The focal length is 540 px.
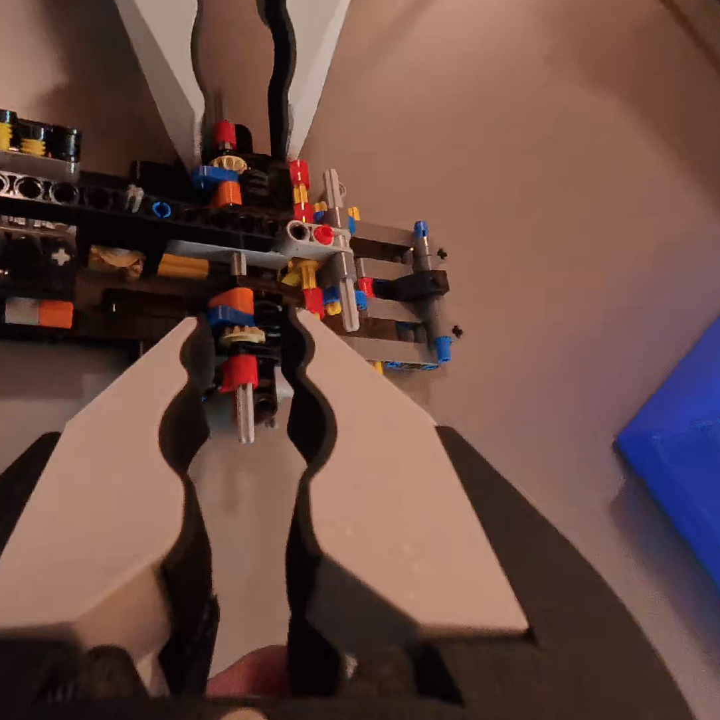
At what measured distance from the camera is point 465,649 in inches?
2.54

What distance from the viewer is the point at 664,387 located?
0.904 ft

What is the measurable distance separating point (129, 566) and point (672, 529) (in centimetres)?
25.3

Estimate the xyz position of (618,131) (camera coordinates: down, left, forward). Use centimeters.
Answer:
(-13.0, -13.8, 34.8)

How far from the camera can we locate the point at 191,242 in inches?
5.58

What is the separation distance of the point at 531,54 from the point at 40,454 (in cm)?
34.1

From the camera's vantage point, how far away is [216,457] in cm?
15.6

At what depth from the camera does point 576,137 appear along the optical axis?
32.4 cm

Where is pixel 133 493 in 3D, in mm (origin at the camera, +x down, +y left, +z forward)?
(20, 35, 74)

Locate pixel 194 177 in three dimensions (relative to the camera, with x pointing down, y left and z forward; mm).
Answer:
(-56, 53, 159)

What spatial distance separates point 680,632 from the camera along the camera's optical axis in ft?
0.788

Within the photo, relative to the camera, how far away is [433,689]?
0.065m

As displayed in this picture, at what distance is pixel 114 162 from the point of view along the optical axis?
6.57 inches

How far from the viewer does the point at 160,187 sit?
16.1cm
